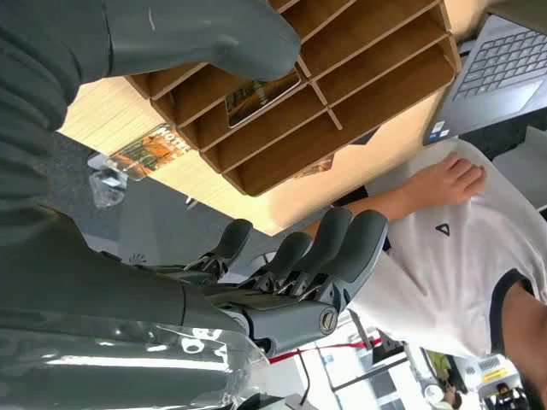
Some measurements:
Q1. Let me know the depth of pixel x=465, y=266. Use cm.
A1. about 57.6 cm

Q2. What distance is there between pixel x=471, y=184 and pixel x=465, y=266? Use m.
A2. about 0.132 m

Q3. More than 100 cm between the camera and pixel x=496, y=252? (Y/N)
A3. N

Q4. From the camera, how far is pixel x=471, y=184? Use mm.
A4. about 570 mm

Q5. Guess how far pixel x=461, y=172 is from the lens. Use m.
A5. about 0.569 m

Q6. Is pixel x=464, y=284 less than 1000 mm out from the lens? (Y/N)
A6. Y

